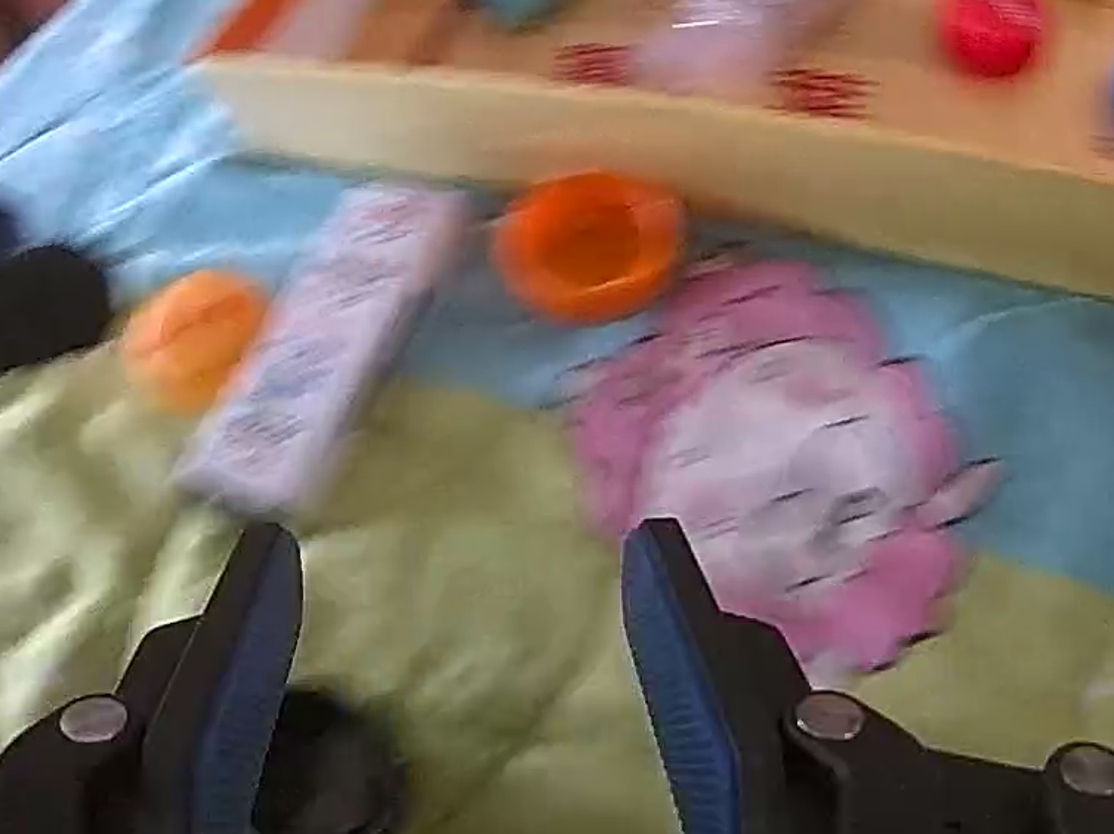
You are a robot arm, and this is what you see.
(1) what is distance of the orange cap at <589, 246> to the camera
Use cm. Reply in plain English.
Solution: The camera is separated from the orange cap at <589, 246> by 18 centimetres.
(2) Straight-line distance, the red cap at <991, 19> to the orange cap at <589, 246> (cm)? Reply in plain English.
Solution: The segment joining the red cap at <991, 19> and the orange cap at <589, 246> has a length of 12 centimetres.
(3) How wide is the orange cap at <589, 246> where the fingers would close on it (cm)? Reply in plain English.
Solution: The real width of the orange cap at <589, 246> is roughly 4 centimetres.
